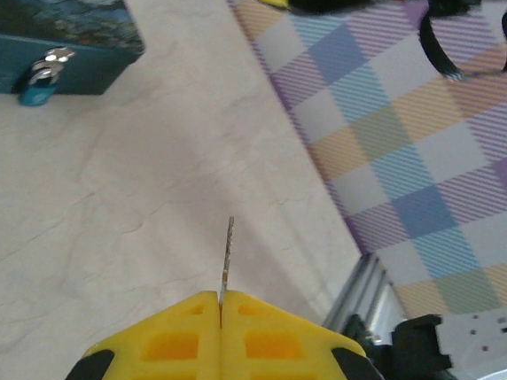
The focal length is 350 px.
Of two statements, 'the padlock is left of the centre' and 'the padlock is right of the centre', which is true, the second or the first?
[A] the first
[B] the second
A
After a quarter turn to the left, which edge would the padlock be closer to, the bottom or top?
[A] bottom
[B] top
A
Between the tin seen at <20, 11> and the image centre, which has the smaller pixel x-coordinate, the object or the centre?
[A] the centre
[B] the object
B
